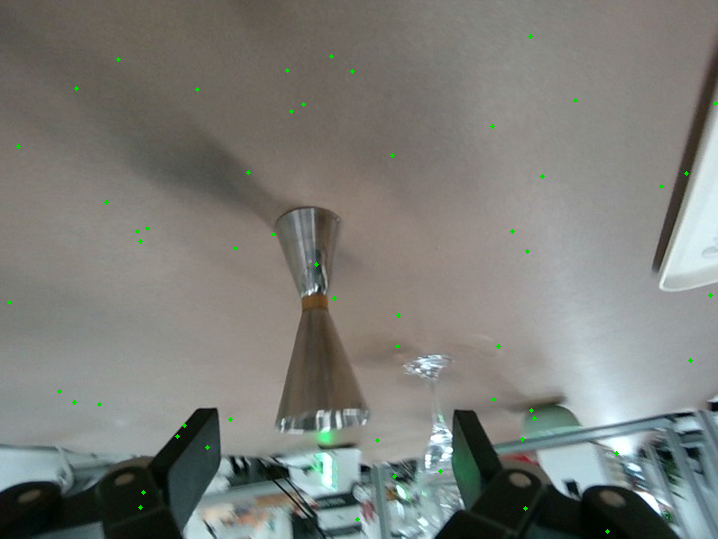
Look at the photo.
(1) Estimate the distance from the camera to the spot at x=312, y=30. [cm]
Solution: 15.8 cm
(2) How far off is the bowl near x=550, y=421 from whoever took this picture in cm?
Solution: 95.6 cm
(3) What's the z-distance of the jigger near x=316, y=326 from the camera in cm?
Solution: 22.5 cm
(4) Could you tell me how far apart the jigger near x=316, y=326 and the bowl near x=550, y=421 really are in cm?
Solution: 90.3 cm
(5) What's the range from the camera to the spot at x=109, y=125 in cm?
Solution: 18.2 cm
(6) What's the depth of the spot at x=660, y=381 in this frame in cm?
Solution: 90.1 cm
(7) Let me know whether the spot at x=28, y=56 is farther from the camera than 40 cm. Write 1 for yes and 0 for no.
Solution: 0
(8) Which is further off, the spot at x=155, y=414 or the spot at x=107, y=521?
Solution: the spot at x=155, y=414
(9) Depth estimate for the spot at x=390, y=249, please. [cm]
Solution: 30.0 cm
